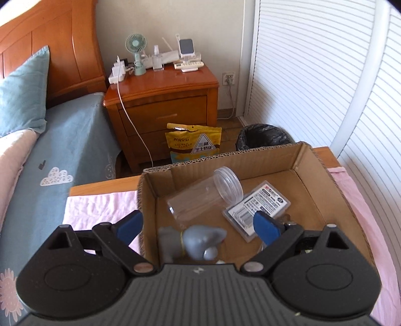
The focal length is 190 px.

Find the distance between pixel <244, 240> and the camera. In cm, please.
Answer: 22.7
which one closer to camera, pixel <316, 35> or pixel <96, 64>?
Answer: pixel <316, 35>
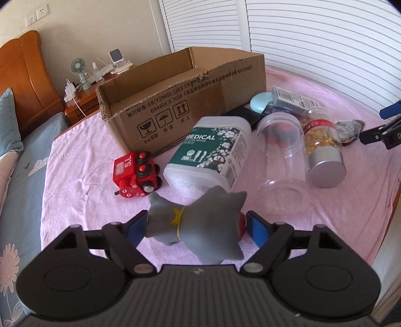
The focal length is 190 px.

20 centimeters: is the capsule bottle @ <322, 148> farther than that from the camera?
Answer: No.
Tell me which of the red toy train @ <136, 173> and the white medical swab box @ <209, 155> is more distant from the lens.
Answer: red toy train
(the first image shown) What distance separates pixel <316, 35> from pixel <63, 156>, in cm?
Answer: 96.4
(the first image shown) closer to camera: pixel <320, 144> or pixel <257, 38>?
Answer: pixel <320, 144>
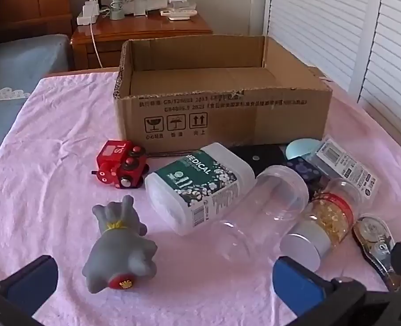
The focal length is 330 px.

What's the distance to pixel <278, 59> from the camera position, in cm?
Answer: 52.1
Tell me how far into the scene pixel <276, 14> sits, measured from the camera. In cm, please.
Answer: 130.2
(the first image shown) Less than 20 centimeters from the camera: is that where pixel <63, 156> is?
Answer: No.
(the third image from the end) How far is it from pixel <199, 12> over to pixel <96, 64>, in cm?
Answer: 59.5
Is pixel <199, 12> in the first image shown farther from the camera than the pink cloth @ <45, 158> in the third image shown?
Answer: Yes.
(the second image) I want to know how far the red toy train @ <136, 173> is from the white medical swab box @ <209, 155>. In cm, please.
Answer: 8.1
